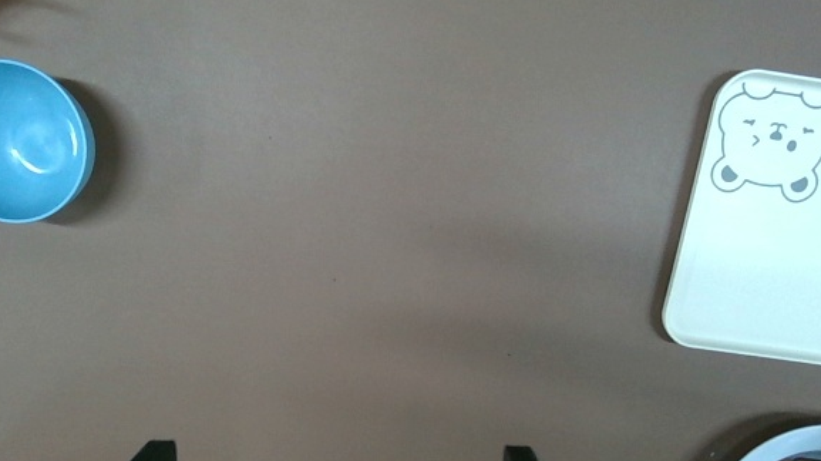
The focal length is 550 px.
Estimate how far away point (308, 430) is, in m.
0.561
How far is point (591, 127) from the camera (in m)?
0.511
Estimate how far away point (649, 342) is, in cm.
54.9
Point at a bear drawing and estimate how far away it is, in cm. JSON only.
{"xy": [774, 131], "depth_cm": 51.1}
